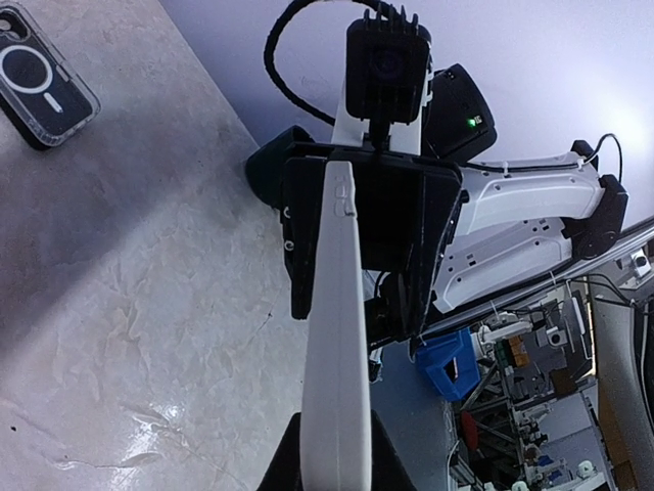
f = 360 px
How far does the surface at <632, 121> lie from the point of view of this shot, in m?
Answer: ~0.484 m
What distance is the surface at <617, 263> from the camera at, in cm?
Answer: ~62.4 cm
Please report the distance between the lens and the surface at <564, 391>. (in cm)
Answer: ~293.5 cm
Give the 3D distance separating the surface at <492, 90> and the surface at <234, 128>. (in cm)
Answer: ~41.7 cm
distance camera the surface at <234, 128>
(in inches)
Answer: ~19.7 in
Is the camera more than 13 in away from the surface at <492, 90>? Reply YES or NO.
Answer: YES
